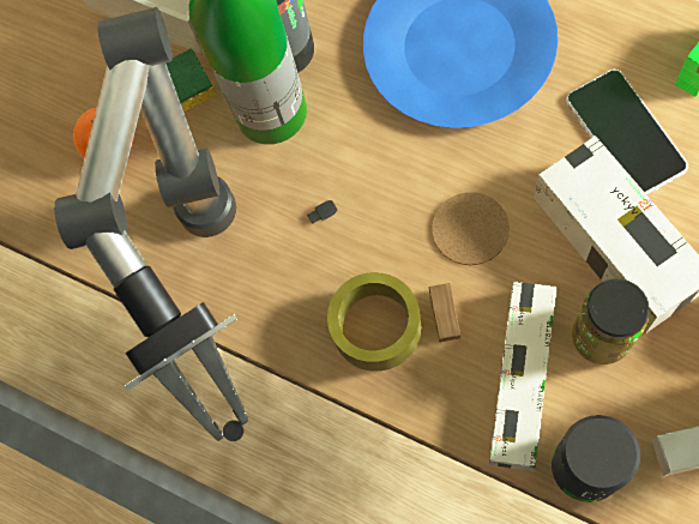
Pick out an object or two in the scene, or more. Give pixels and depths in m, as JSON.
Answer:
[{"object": "can", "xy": [595, 458], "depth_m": 0.978}]

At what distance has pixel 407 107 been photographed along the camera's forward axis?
3.987ft

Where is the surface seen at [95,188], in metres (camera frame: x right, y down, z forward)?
(-0.250, -0.072, 1.007)

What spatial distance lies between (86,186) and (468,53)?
1.629ft

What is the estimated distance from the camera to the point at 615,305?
1.013 m

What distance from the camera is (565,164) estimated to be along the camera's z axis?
1117 millimetres

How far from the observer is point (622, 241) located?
108.4cm

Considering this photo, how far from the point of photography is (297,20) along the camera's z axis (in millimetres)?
1174

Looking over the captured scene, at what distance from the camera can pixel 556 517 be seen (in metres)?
1.949

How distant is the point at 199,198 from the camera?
43.94 inches

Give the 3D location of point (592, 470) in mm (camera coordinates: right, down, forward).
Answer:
(231, 198, 974)

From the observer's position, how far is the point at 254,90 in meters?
1.108

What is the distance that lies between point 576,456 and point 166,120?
52.4 centimetres
